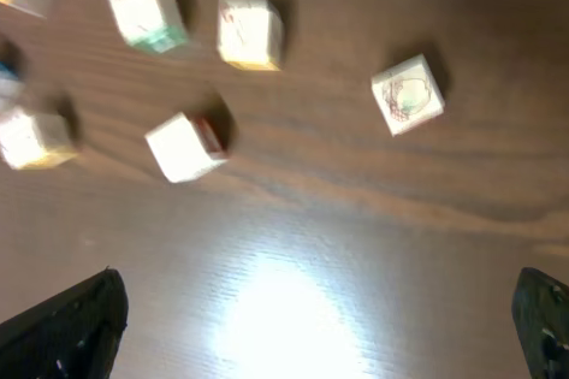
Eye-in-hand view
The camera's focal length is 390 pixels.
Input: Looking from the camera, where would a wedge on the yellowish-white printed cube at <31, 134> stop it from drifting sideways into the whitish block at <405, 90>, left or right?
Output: Right
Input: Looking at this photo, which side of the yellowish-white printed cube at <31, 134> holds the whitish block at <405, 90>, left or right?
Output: Right
